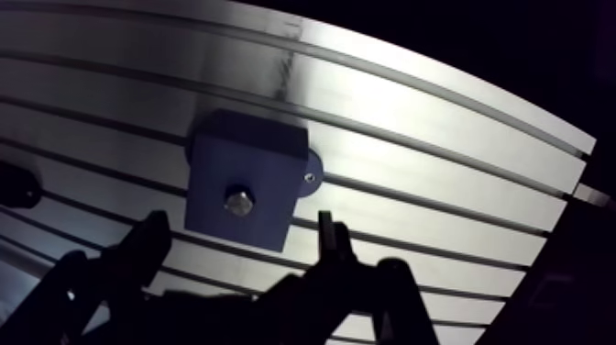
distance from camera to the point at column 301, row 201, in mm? 312 mm
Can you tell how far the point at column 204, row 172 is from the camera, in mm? 227 mm
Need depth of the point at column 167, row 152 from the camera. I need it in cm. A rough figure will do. 29 cm
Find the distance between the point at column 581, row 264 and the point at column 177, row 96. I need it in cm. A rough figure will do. 214 cm
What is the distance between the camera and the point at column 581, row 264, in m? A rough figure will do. 1.49 m
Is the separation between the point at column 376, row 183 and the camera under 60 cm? yes
